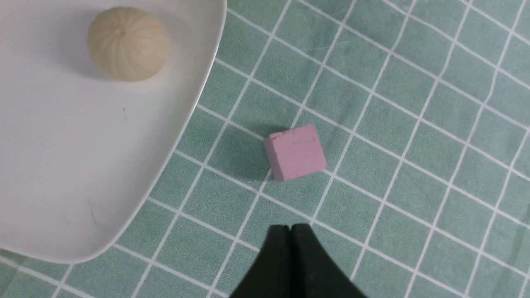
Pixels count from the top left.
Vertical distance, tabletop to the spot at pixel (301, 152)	0.035 metres
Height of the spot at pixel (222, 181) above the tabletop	0.000 metres
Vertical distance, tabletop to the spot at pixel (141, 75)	0.026 metres
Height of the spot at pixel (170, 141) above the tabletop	0.015 metres
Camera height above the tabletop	0.295 metres
